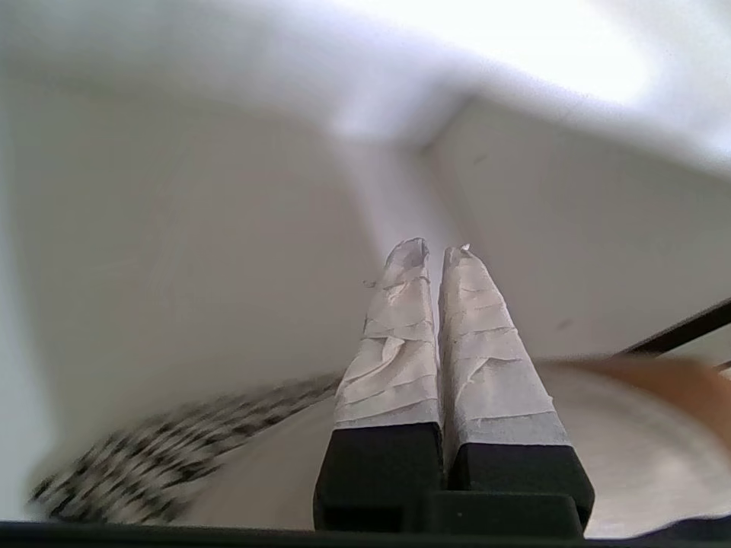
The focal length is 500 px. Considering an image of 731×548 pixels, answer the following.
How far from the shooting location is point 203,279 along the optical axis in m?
0.548

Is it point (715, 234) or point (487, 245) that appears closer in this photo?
point (715, 234)

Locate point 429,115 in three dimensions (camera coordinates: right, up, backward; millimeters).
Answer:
(108, 267, -836)

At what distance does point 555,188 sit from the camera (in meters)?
0.713

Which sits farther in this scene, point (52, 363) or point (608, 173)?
point (608, 173)

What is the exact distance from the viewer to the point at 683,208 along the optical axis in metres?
0.558

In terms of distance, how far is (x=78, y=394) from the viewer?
43.3 cm

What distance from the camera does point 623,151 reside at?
62.4 cm

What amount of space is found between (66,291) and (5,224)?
0.084 metres

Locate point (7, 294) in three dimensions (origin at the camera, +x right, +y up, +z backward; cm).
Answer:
(-31.4, -1.9, -44.3)

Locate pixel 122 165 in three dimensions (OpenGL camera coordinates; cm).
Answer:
(-27.1, 12.1, -56.4)

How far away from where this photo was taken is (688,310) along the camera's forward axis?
547 millimetres

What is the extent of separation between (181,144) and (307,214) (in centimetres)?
17.5

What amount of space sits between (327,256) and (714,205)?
1.494 feet

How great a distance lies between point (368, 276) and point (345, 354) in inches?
4.82

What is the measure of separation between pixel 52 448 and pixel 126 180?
28.8 cm

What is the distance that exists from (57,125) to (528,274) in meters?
0.635

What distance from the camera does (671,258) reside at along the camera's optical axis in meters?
0.567

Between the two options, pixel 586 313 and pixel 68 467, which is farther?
pixel 586 313

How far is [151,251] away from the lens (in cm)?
53.3

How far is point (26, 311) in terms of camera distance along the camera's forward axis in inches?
17.48
